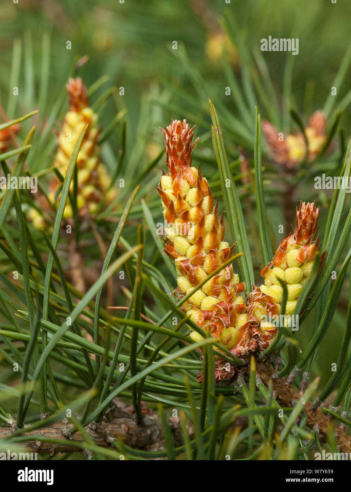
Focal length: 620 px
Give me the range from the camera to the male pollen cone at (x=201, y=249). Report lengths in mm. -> Roughly 104 mm from the viewpoint.
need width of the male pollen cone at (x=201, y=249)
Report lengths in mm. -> Somewhere near 11 mm.
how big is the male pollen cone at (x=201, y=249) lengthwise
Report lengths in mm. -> Approximately 44 mm.
